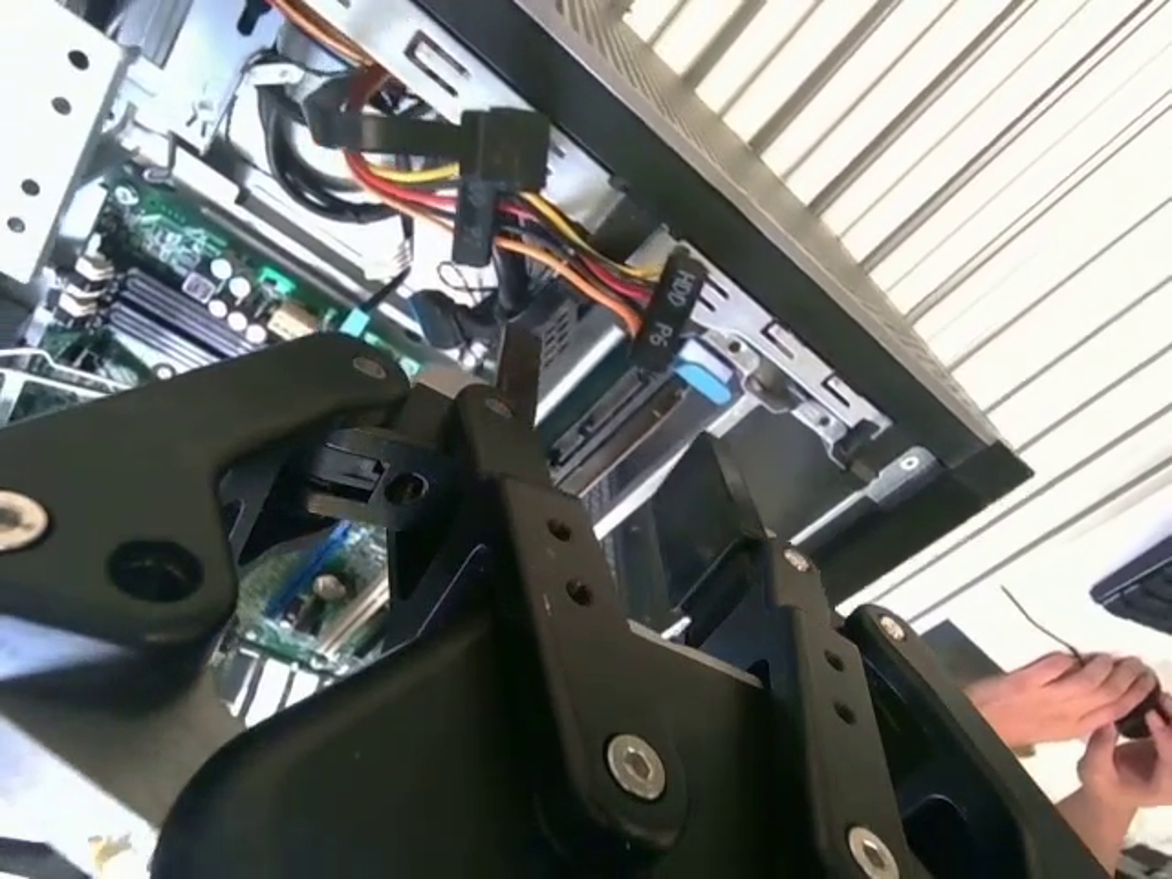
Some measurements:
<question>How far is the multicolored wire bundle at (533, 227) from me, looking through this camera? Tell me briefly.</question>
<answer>Maybe 0.15 meters.</answer>
